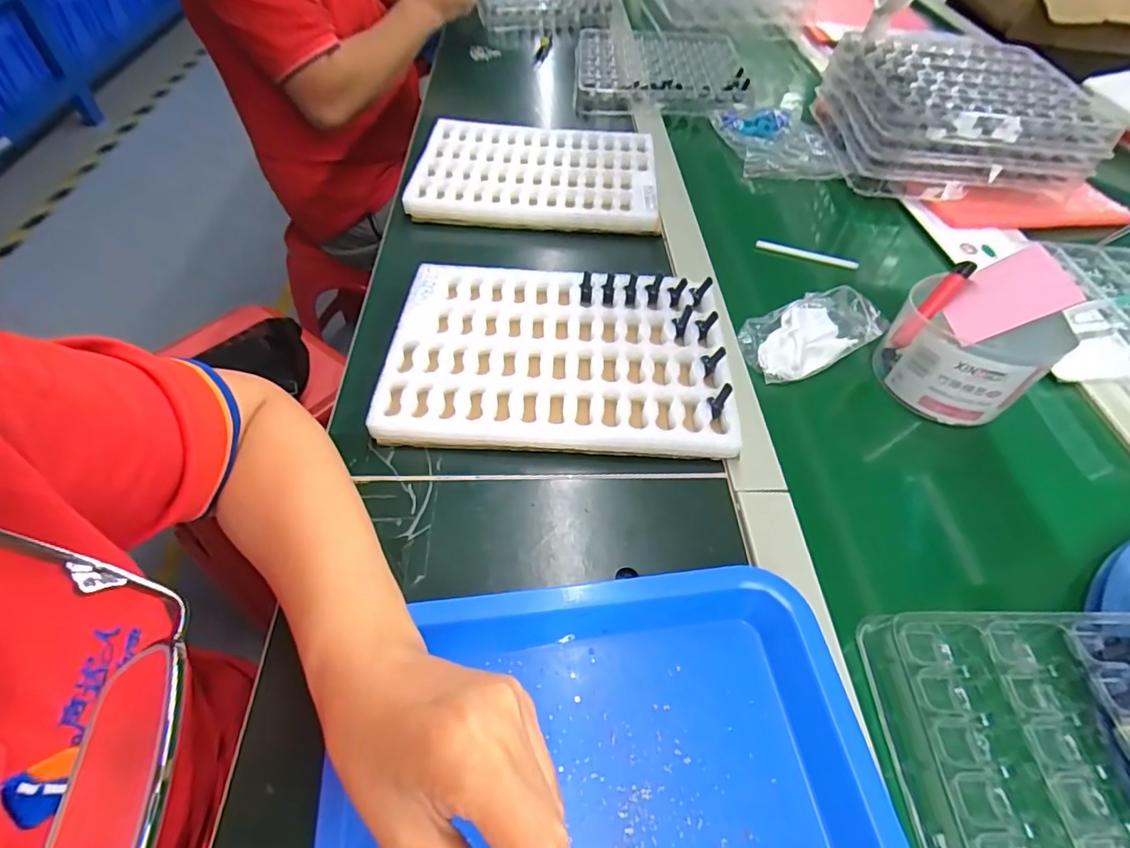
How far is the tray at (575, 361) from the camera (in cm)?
45.2
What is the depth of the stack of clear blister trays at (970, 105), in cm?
68.0
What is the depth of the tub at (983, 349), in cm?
43.1
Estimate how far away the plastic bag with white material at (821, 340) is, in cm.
48.2
